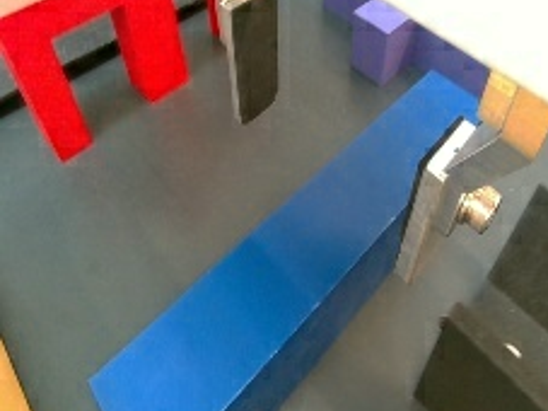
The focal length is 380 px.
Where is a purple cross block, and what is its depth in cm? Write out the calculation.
Location: (380, 37)
Opposite edges: (353, 23), (405, 58)
Apparent size = √((405 − 353)² + (58 − 23)²) = 63 px
Physical size ≈ 4.2 cm
Distance = focal length × physical size / apparent size = 380 × 4.2 / 63 = 25.3 cm
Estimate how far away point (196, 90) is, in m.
0.262
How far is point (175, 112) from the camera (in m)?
0.251
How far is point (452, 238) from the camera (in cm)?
19.9
